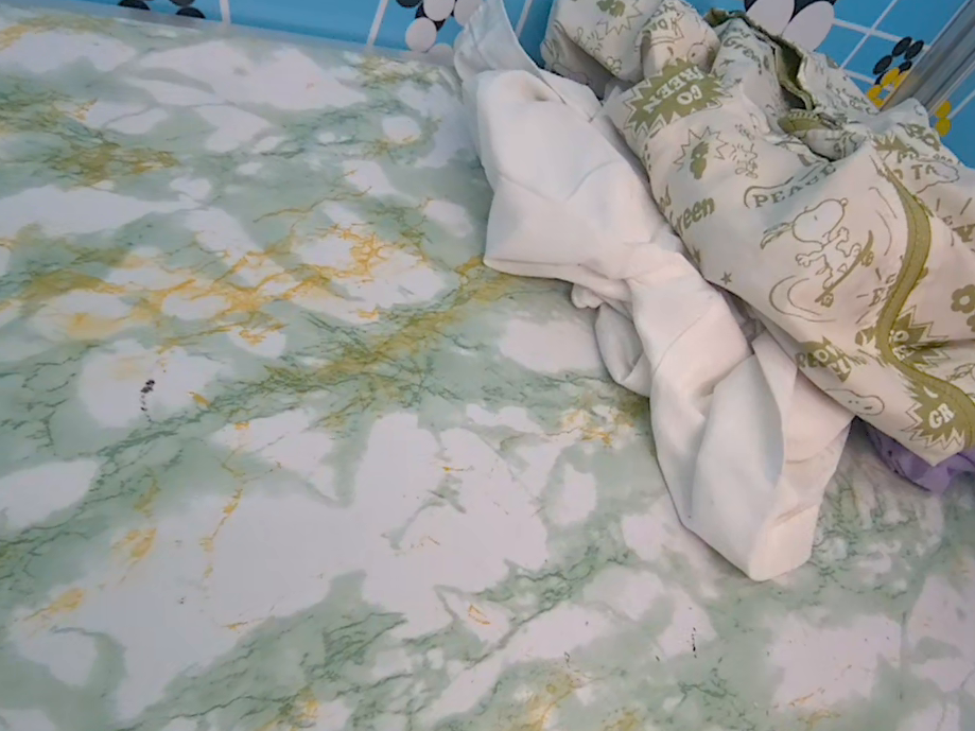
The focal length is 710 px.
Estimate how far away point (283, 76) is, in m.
0.455
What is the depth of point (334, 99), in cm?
46.3
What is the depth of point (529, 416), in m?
0.395
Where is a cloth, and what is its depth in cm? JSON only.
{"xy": [748, 430], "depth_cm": 38.8}
